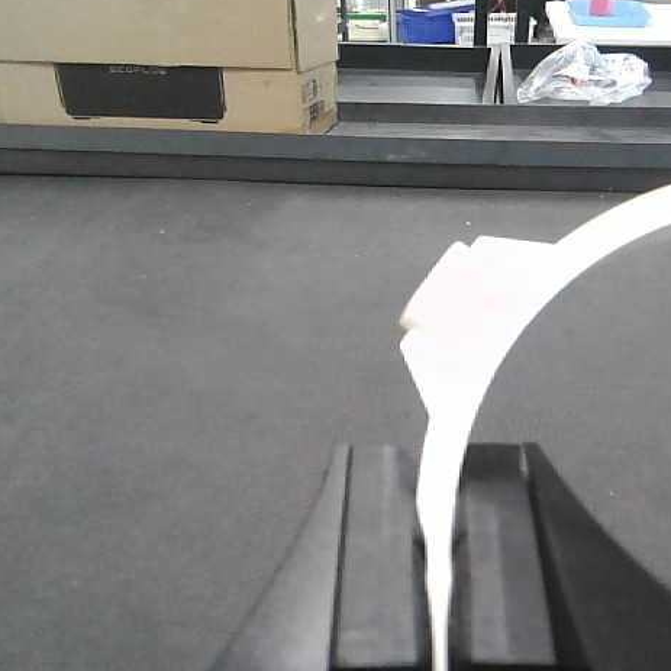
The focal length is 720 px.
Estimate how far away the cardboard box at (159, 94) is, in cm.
107.4
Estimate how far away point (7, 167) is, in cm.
107.8
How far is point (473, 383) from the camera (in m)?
0.12
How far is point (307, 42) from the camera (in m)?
1.10
